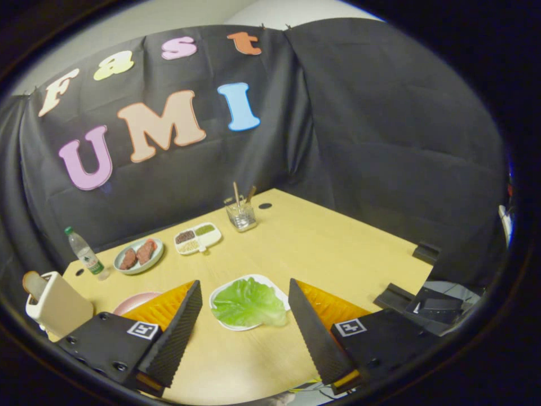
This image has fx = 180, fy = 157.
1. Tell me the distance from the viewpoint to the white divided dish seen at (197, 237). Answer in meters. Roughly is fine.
Approx. 0.57 m
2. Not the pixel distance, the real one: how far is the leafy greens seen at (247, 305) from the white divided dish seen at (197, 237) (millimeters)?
Approx. 349 mm
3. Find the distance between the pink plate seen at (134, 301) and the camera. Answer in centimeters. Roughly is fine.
Approx. 28 cm
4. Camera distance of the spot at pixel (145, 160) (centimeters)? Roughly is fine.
Approx. 68 cm
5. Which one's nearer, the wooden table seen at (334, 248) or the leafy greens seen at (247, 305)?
The leafy greens
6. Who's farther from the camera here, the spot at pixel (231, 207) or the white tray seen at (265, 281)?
The spot at pixel (231, 207)
